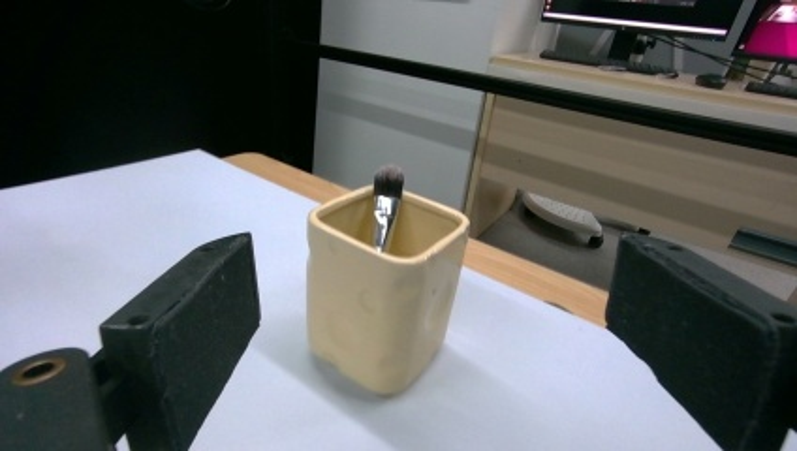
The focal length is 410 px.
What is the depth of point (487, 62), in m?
1.30
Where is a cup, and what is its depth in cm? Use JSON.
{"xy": [380, 294], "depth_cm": 21.9}
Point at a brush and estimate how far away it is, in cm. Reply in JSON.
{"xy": [388, 179], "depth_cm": 28.0}
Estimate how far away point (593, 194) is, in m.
1.32
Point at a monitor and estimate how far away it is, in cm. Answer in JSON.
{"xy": [702, 19], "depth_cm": 131.0}
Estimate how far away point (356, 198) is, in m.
0.28
